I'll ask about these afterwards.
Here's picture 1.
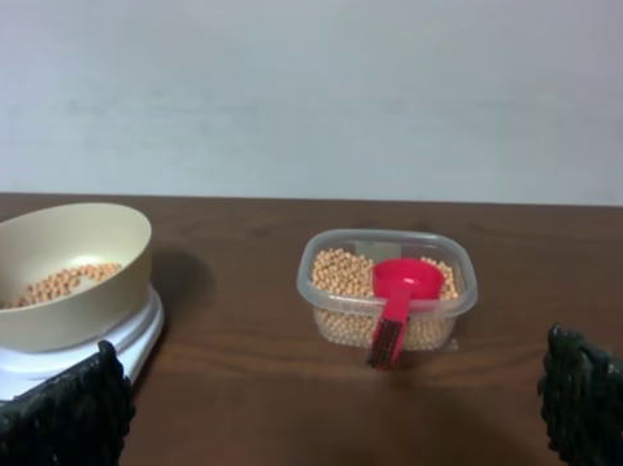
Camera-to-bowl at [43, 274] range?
0.426 metres
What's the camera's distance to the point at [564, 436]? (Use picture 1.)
0.079 metres
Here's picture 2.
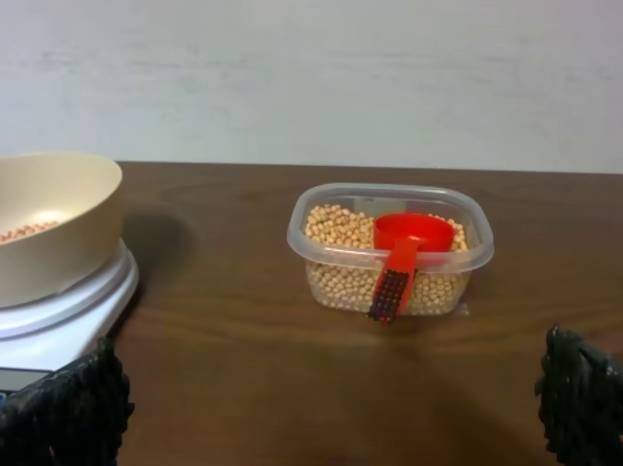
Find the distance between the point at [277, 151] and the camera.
0.613 metres
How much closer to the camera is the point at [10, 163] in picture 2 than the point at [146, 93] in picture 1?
0.228 metres
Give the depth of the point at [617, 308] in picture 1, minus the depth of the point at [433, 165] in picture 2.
-0.172 metres
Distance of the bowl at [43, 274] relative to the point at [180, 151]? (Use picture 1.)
0.283 metres
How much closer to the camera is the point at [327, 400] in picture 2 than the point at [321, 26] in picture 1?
0.258 metres
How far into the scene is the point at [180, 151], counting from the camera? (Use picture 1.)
0.644 metres
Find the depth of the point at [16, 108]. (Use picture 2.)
0.609 metres
